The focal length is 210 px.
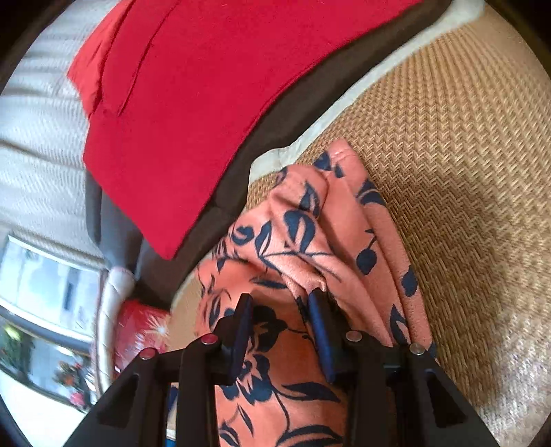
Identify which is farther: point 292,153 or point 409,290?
point 292,153

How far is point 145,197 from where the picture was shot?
16.86 inches

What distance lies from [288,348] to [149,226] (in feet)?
1.686

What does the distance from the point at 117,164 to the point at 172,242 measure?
0.841ft

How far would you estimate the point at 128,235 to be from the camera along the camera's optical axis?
22.25 inches

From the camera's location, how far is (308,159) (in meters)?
0.225

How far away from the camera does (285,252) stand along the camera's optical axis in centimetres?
11.7

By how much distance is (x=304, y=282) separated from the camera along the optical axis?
106mm

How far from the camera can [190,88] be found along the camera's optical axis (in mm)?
259

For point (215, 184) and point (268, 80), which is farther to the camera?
point (215, 184)

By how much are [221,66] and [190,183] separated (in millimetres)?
223

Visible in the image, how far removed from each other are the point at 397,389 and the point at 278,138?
319mm

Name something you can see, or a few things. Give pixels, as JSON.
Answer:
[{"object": "mat", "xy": [448, 155]}, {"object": "window", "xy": [45, 309]}]

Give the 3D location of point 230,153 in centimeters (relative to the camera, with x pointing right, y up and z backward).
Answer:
(-7.5, 14.1, -32.0)

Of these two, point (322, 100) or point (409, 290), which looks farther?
point (322, 100)

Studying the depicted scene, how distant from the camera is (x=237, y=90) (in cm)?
24.9

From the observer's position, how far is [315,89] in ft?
0.755

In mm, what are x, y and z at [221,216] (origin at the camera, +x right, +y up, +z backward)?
(-116, 50, -429)
